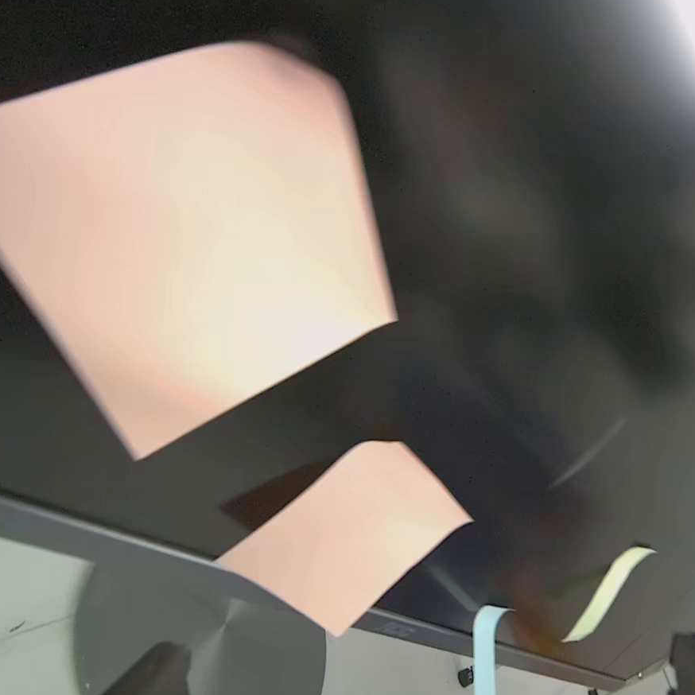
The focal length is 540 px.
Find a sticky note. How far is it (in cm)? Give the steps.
Position in the image: (378, 510)
Edge pixels: (278, 597), (427, 468)
Apparent size = √((427 - 278)² + (597 - 468)²) = 197 px
Physical size ≈ 7.7 cm
Depth = focal length · physical size / apparent size = 540 · 7.7 / 197 = 21.1 cm
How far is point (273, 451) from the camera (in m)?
0.182
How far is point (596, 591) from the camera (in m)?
0.330
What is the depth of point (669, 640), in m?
0.436
